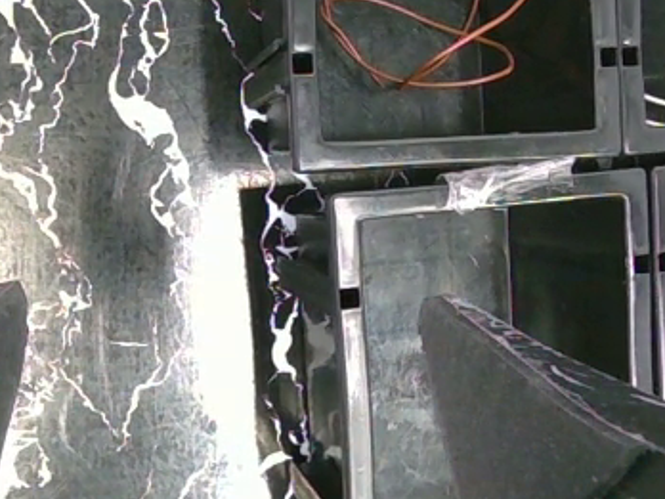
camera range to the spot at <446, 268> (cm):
34.3
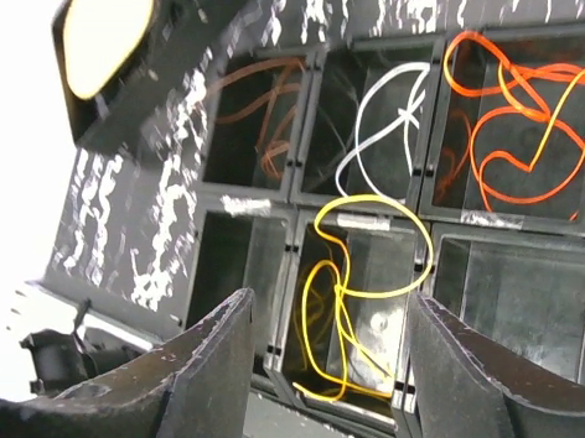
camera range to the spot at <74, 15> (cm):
75.9
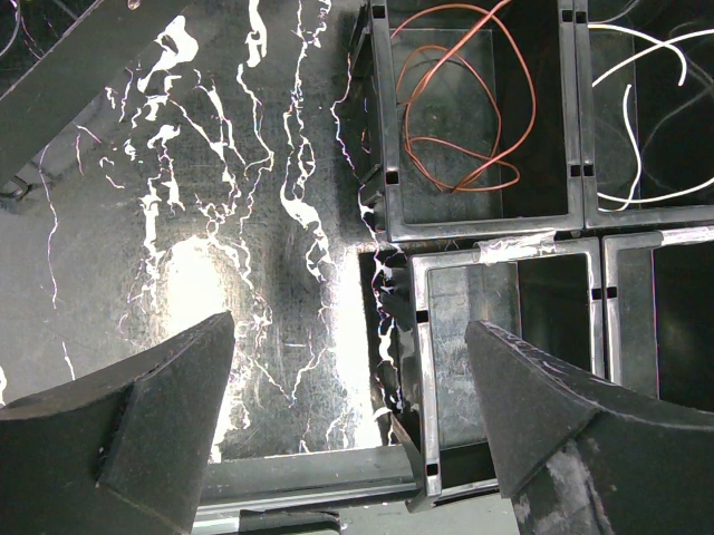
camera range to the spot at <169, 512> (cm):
9.6
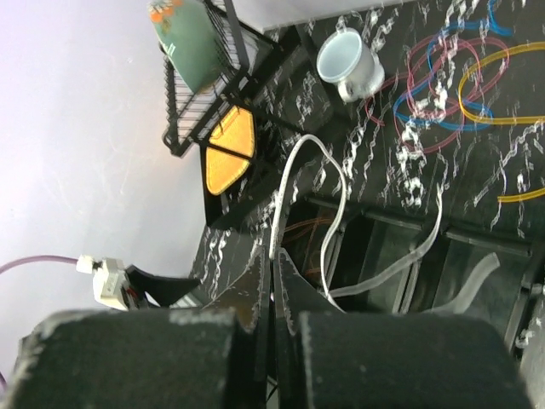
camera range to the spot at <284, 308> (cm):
7.7
